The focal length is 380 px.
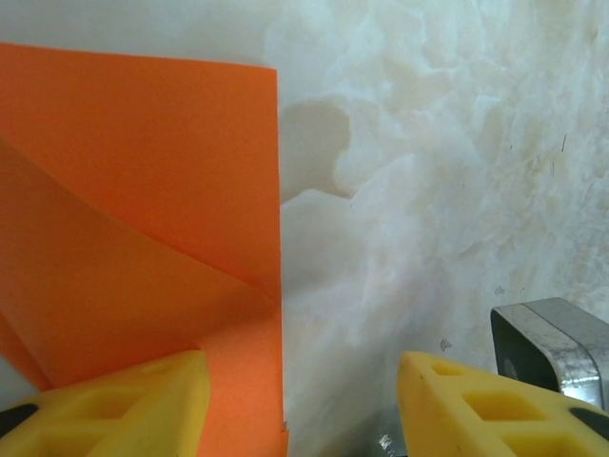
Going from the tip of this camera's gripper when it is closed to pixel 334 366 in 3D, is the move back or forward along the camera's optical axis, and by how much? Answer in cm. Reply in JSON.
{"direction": "forward", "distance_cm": 3.5}

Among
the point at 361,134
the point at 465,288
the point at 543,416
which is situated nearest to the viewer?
the point at 543,416

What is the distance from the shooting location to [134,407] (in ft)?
0.21

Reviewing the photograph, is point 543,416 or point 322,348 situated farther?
point 322,348

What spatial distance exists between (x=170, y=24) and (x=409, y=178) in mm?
90

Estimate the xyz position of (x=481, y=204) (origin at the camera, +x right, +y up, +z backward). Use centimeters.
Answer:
(8.3, 1.2, -16.9)

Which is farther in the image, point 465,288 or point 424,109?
point 465,288

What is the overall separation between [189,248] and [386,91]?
0.249 ft

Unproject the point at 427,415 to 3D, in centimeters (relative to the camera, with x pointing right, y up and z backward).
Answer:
(2.5, -3.6, -7.3)

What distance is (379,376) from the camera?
0.15 m

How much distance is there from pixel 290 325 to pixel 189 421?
3.9cm

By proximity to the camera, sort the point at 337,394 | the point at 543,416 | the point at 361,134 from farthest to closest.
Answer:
the point at 337,394 → the point at 361,134 → the point at 543,416

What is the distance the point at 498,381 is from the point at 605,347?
0.04 meters

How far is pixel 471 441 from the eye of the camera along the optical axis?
0.06m

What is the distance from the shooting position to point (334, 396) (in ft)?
0.43

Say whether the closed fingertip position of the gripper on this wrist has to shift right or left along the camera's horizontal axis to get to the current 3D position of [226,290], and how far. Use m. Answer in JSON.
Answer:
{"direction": "left", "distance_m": 0.018}

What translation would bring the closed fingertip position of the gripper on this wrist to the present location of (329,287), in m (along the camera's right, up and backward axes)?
(0.009, 0.017, -0.024)

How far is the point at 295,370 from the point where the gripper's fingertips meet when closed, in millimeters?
25

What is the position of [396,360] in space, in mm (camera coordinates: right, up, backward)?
(40, -53, -153)

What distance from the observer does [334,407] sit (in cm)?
13.4

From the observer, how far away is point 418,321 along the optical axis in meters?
0.16

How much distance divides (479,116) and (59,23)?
0.475ft

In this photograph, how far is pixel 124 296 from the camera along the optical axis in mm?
76

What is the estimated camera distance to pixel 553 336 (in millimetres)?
98

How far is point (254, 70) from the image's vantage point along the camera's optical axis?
0.08 meters
